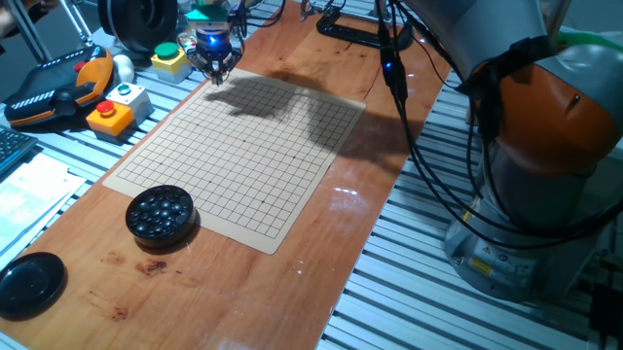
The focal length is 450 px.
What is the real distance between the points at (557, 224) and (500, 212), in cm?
7.7
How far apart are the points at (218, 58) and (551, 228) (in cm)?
80.0
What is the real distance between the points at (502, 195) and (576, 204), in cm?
9.9
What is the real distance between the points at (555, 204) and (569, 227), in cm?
4.4
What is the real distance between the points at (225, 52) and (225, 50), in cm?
0.6
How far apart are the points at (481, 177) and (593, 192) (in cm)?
15.5
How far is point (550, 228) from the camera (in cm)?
65.1
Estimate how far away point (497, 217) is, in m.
0.680
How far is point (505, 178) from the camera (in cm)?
68.1
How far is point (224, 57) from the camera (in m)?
1.088
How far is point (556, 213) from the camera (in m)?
0.645
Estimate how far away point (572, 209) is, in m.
0.645
